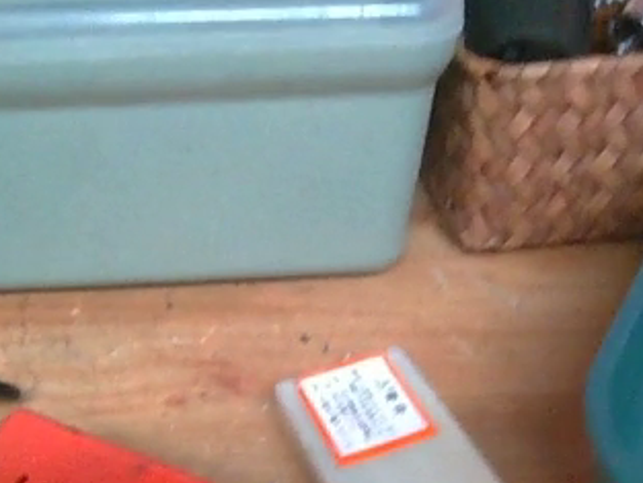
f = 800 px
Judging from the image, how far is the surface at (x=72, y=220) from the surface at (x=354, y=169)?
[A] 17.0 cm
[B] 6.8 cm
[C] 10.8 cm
C
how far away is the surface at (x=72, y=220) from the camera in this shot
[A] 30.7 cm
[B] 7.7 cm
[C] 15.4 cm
A
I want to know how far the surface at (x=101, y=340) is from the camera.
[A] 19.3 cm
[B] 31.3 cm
B
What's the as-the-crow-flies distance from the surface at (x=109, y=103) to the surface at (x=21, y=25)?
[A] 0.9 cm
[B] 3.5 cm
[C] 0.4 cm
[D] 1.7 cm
B
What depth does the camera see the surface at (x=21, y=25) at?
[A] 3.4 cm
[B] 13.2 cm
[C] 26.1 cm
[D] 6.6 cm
C
